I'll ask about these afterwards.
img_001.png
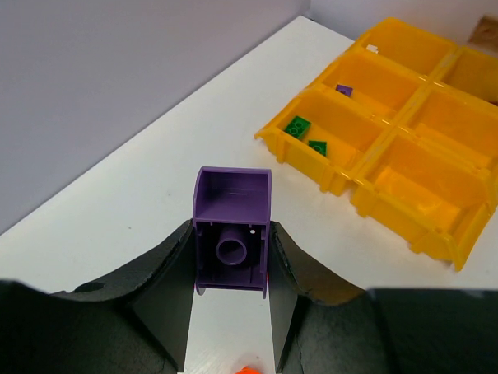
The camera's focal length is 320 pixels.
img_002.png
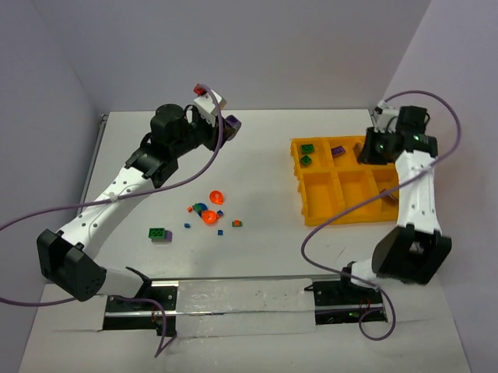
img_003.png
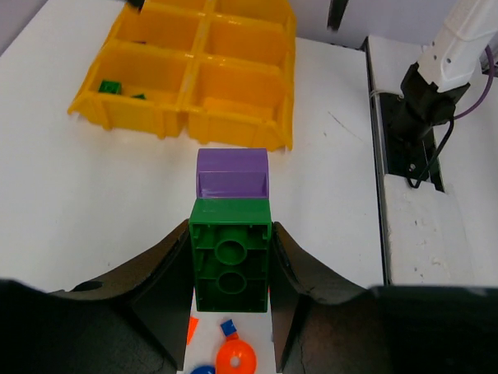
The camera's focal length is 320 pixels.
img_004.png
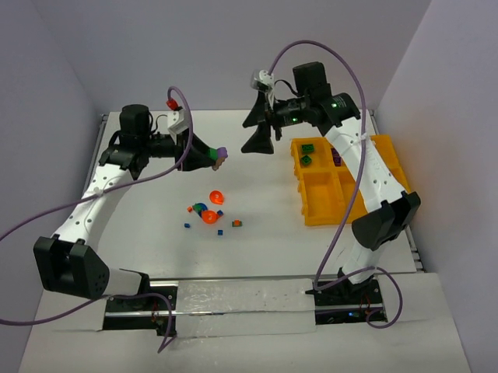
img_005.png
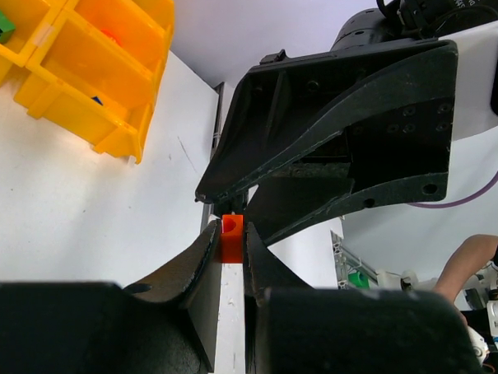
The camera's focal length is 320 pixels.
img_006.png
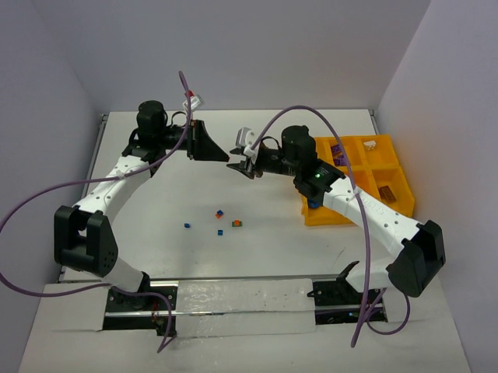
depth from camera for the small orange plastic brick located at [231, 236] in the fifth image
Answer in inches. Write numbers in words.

five inches

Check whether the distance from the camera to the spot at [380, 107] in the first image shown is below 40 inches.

yes

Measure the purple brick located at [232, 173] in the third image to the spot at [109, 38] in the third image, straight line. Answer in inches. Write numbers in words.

twenty-two inches

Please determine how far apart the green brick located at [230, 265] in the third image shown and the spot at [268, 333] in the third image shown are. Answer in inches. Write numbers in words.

twelve inches

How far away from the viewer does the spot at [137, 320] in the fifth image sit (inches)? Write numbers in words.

two inches

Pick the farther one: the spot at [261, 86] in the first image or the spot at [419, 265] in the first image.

the spot at [261, 86] in the first image

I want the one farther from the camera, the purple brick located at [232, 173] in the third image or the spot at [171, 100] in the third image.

the spot at [171, 100] in the third image

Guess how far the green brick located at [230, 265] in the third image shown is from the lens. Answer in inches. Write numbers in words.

five inches

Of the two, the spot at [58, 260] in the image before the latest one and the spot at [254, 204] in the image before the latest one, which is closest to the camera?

the spot at [254, 204] in the image before the latest one

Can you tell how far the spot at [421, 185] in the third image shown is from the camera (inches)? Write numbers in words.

twenty-two inches

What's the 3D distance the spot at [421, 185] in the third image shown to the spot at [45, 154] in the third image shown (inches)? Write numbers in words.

twenty-four inches

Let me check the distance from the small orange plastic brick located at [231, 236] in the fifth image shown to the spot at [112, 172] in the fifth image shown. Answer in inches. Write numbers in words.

fifteen inches

